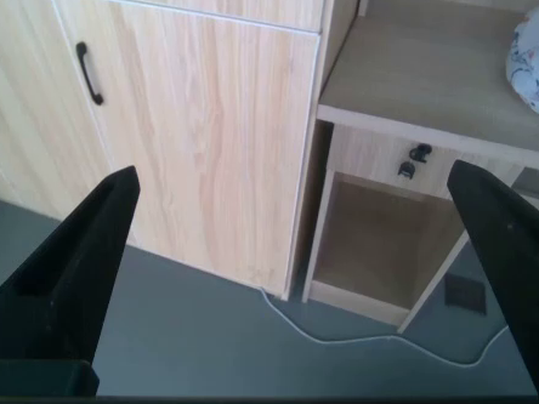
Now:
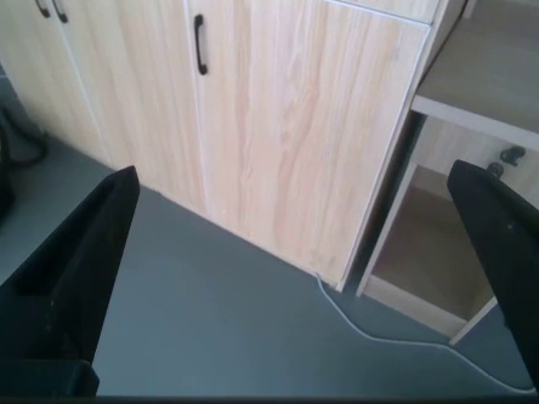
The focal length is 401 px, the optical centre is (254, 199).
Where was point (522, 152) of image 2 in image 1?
[429, 149]
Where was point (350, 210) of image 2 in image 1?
[278, 223]
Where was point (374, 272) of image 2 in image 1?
[315, 277]
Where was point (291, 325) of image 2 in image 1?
[241, 345]
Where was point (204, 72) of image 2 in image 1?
[100, 101]
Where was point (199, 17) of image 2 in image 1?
[81, 45]
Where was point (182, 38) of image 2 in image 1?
[68, 68]
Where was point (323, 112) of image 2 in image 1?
[231, 130]
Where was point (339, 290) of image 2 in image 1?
[285, 299]
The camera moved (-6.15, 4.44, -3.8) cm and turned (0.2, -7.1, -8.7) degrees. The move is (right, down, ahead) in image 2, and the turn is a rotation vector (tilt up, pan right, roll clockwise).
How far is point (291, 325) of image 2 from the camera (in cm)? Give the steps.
Match in image 1: (241, 345)
Lens distortion: small
Without the rotation = (241, 345) rotated by (-0.2, 7.1, 8.7) degrees = (268, 347)
Shift in x = 268 - 291 = -23 px
Pixels from centre = 268 - 254 = 14 px
Depth = (focal length × move right - pixels from centre × move ahead) / shift = (401 × (-6.15) - 14 × (-3.8)) / (-23) = (-2466.15 - (-53.2)) / (-23) = -2412.95 / (-23) = 104.9 cm
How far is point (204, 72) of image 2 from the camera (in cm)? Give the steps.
Match in image 1: (100, 101)
Lens distortion: small
Without the rotation = (100, 101) rotated by (-0.2, 7.1, 8.7) degrees = (170, 88)
Shift in x = 170 - 204 = -34 px
Pixels from centre = 170 - 254 = -84 px
Depth = (focal length × move right - pixels from centre × move ahead) / shift = (401 × (-6.15) - (-84) × (-3.8)) / (-34) = (-2466.15 - 319.2) / (-34) = -2785.35 / (-34) = 81.9 cm
